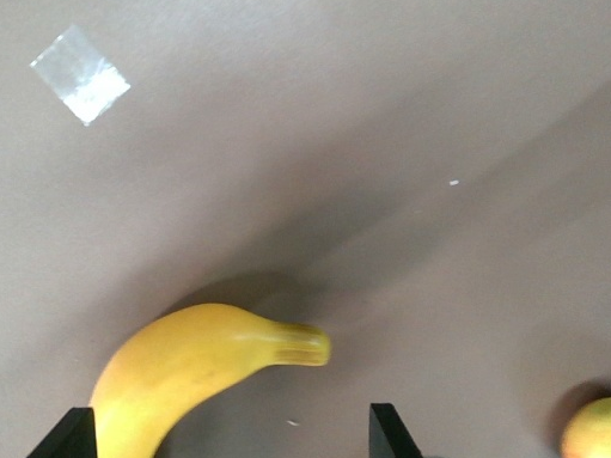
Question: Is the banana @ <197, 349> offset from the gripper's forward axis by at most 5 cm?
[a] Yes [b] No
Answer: a

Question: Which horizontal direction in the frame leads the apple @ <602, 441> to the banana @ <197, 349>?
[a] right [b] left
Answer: b

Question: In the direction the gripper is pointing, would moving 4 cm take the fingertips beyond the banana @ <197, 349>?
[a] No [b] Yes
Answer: b

